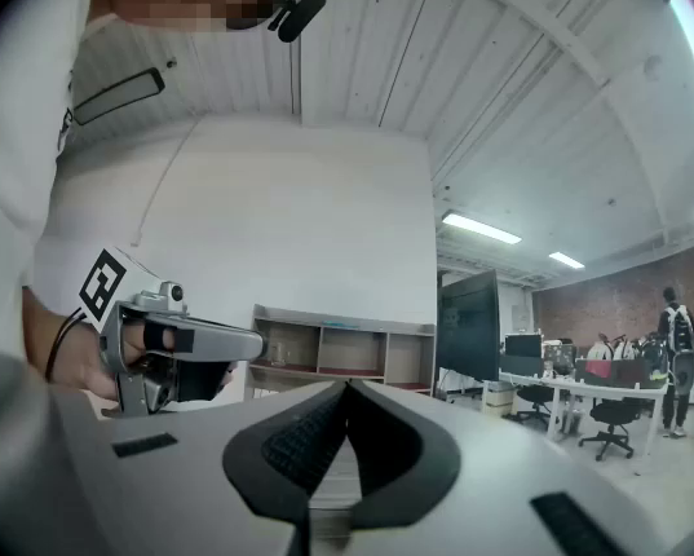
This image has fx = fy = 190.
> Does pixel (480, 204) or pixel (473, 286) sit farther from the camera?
pixel (480, 204)
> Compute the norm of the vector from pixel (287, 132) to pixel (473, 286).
1.82 meters
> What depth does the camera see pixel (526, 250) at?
2.88 meters
